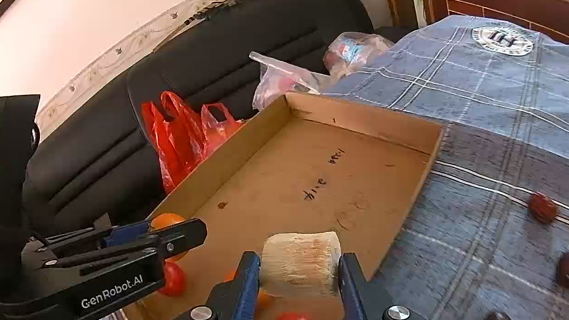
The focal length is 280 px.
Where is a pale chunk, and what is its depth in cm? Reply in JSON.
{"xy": [301, 263], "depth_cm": 11.7}
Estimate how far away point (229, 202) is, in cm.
29.3
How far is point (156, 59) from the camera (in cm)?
93.2
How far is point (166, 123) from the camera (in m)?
0.867
